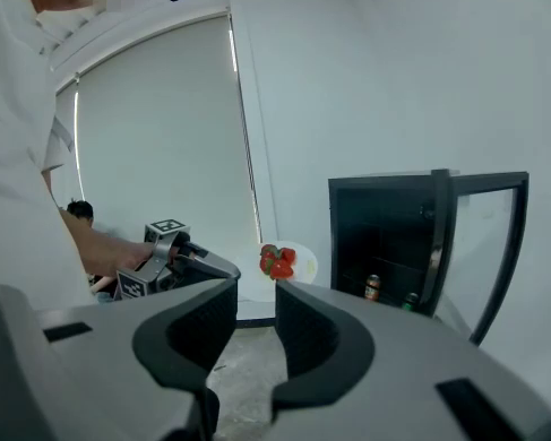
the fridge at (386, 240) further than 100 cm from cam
No
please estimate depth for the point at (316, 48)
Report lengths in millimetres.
~792 mm
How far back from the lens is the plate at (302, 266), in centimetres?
~28.8 cm
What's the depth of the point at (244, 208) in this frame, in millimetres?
~1106 mm
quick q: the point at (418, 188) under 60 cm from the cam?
Yes
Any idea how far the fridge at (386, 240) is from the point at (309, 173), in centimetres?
~55.6 cm
